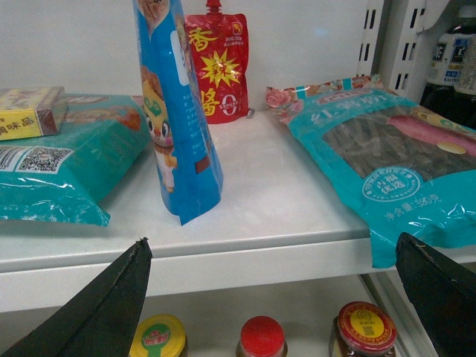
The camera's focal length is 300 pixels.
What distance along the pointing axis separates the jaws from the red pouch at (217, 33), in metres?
Roughly 0.391 metres ahead of the tips.
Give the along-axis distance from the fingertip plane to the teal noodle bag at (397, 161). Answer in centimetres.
15.4 centimetres forward.
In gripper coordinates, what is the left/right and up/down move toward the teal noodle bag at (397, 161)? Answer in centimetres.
The gripper should go 12.3 centimetres right and 4.0 centimetres down.
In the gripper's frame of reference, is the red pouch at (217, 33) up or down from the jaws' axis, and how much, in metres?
The gripper's vertical error to the red pouch at (217, 33), expressed in its own frame, is 0.044 metres up.
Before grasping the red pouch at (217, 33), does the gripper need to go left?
Yes.
